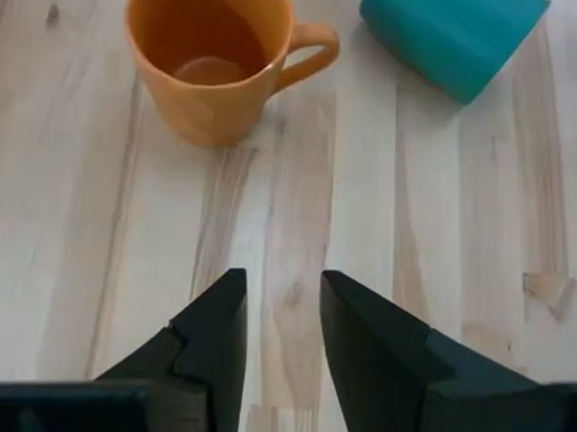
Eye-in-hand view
To swap the places of the orange mug at [216, 34] and the green cup at [445, 13], which way in the image must the orange mug at [216, 34] move, left or right?
(a) left (b) right
Answer:
(b)
Which side of the image has the green cup at [445, 13] in it, right or left?
(a) right (b) left
Answer:
(a)
